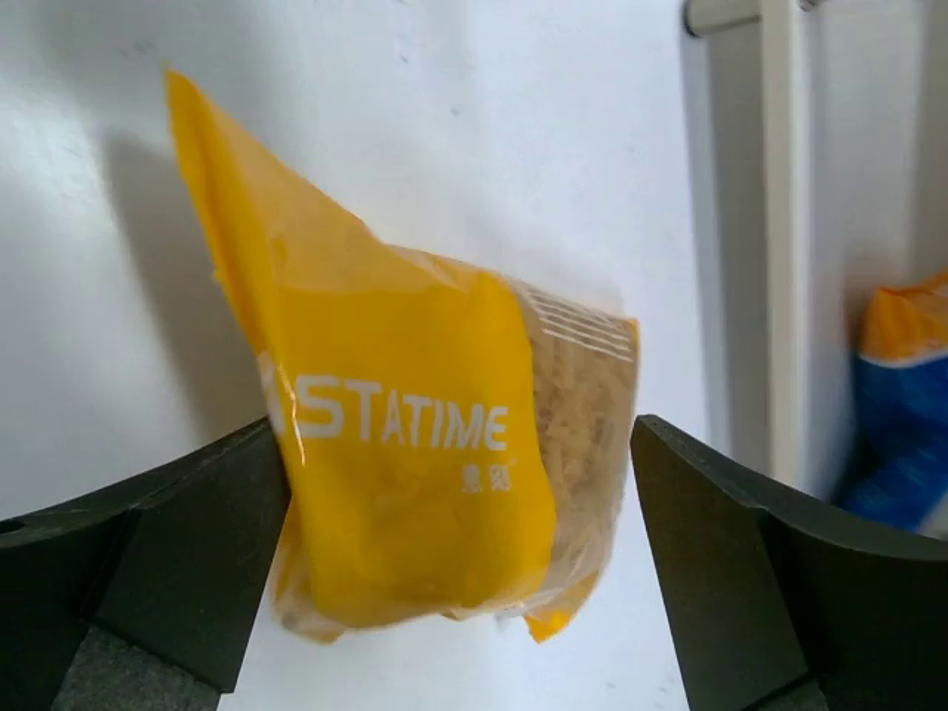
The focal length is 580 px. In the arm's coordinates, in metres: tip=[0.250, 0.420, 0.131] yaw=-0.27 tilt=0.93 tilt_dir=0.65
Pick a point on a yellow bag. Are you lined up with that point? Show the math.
Yellow bag: at (449, 403)
Spot straight below the gripper: (420, 408)
Error right in the picture ≈ 0.013 m
Error up in the picture ≈ -0.002 m
Picture right, in the arm's axes = (cos(yaw), sin(yaw)) = (cos(-0.27), sin(-0.27)) = (0.964, -0.267)
Picture up, in the arm's axes = (-sin(yaw), cos(yaw)) = (0.267, 0.964)
Move = error right × picture right + error up × picture up = 0.013 × (0.964, -0.267) + (-0.002) × (0.267, 0.964) = (0.012, -0.005) m
Goal = tip + move = (0.250, 0.420) + (0.012, -0.005) = (0.262, 0.415) m
Distance to move = √(0.012² + (-0.005)²) = 0.013 m
Lined up (within 0.02 m)? 0.013 < 0.02, so yes
